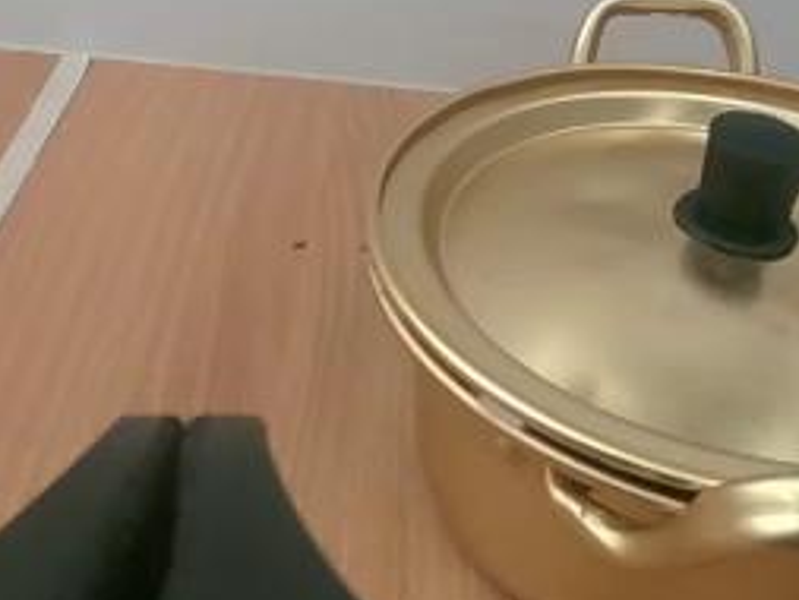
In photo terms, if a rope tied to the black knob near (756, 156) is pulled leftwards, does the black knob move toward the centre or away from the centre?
toward the centre
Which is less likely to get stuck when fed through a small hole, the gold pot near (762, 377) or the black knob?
the black knob
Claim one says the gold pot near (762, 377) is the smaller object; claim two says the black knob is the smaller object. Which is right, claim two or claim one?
claim two
